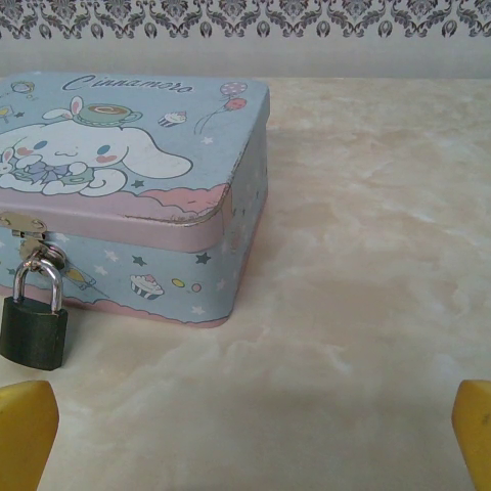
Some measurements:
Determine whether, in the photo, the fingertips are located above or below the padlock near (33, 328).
below
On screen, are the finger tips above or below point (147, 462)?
above
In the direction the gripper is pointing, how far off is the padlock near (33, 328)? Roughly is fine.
8 centimetres
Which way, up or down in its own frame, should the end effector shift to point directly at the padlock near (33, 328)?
down
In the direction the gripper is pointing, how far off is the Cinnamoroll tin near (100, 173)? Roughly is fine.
11 centimetres
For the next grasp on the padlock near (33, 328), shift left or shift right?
left
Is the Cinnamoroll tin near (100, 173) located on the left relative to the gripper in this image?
yes
